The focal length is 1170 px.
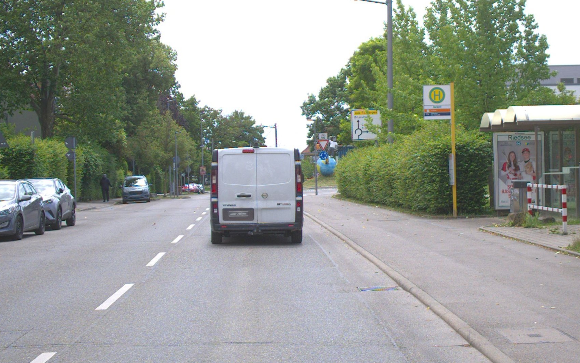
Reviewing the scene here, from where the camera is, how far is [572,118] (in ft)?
85.9

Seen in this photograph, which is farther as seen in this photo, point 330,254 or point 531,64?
point 531,64

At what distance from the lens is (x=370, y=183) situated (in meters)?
50.3

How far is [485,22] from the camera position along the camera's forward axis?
35.4 m

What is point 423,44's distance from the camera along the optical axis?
4513cm

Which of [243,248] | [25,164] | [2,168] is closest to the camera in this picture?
[243,248]

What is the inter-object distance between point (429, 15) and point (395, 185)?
1290 centimetres

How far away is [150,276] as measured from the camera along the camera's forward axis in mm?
16757

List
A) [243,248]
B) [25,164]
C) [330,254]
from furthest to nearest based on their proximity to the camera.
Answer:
1. [25,164]
2. [243,248]
3. [330,254]

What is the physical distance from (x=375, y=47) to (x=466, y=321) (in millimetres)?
54617

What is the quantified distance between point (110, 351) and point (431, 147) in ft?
80.2

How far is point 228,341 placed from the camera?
10.3m

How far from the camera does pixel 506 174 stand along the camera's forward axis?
30452 mm

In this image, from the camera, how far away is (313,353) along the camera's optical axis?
9675mm

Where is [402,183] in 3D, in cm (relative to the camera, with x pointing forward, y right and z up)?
(4103, 396, -5)

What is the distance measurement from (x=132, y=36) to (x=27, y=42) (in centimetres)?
736

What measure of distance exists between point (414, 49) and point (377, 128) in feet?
19.1

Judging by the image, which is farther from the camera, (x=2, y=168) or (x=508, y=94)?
(x=2, y=168)

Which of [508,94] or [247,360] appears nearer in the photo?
[247,360]

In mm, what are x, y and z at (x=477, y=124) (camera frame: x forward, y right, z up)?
(35542, 5713, 1711)

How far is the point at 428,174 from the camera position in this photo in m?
33.1

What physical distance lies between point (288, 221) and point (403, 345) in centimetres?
1208

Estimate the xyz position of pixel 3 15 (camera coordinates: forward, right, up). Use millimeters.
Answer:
(79160, -19494, 11170)
